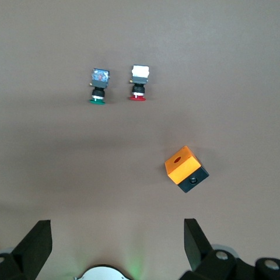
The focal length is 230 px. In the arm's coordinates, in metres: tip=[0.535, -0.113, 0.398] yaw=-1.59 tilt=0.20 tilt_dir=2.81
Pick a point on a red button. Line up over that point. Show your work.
Red button: at (138, 88)
Going straight down, the gripper lands at: (136, 115)
Error right in the picture ~ 0.007 m
Error up in the picture ~ 0.066 m
Picture right, in the arm's axes = (cos(yaw), sin(yaw)) = (cos(-1.59), sin(-1.59)) = (-0.019, -1.000)
Picture up, in the arm's axes = (-sin(yaw), cos(yaw)) = (1.000, -0.019)
Move = error right * picture right + error up * picture up = 0.007 * (-0.019, -1.000) + 0.066 * (1.000, -0.019) = (0.066, -0.008) m
Goal = tip + move = (0.535, -0.113) + (0.066, -0.008) = (0.601, -0.121) m
Length of the move = sqrt(0.066**2 + (-0.008)**2) = 0.066 m
Lined up before moving (within 0.02 m)? 0.066 >= 0.02, so no
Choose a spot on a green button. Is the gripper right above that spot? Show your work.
Green button: at (98, 87)
Going straight down, the gripper lands at: (136, 115)
Error right in the picture ~ -0.084 m
Error up in the picture ~ 0.070 m
Picture right, in the arm's axes = (cos(yaw), sin(yaw)) = (cos(-1.59), sin(-1.59)) = (-0.019, -1.000)
Picture up, in the arm's axes = (-sin(yaw), cos(yaw)) = (1.000, -0.019)
Move = error right * picture right + error up * picture up = -0.084 * (-0.019, -1.000) + 0.070 * (1.000, -0.019) = (0.072, 0.083) m
Goal = tip + move = (0.535, -0.113) + (0.072, 0.083) = (0.607, -0.030) m
Length of the move = sqrt(0.072**2 + 0.083**2) = 0.110 m
Lined up (within 0.02 m)? 0.110 >= 0.02, so no
